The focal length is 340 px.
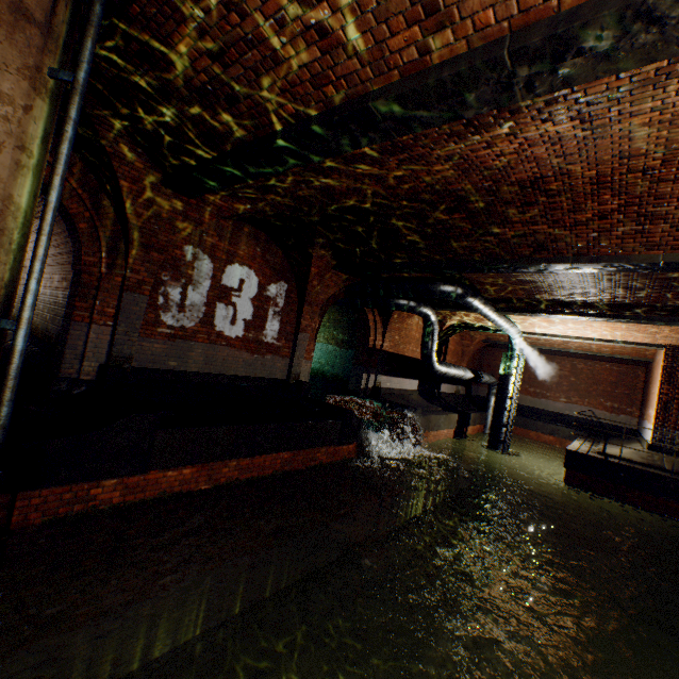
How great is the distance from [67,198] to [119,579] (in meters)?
6.70

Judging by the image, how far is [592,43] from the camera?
2.40 metres

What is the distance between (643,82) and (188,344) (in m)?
8.58

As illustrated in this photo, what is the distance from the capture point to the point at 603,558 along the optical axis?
36.8ft

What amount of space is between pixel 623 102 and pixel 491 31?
160 centimetres

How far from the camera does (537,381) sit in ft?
78.0

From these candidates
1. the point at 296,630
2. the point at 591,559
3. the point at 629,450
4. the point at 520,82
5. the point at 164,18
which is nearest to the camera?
the point at 520,82

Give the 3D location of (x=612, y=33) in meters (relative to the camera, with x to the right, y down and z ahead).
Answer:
(1.85, -2.08, 2.31)

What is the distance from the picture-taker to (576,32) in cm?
235

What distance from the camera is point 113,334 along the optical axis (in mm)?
7003

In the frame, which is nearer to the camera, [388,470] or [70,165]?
[70,165]

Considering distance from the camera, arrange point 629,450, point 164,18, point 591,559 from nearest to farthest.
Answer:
1. point 164,18
2. point 591,559
3. point 629,450

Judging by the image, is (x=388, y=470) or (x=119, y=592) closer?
(x=119, y=592)

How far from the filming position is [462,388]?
23.5 meters

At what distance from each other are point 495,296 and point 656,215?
6.26 m

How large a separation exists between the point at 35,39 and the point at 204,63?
1507mm

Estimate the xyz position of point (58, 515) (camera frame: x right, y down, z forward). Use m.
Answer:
(-3.99, 2.49, 4.82)

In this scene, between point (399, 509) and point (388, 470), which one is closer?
point (388, 470)

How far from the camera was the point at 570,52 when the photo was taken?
2492mm

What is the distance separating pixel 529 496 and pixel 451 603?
13097 millimetres

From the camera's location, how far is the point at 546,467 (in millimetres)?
20865

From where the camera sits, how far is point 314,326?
11.4m

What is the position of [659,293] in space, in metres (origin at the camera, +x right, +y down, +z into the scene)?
(7.80, -1.13, 8.31)
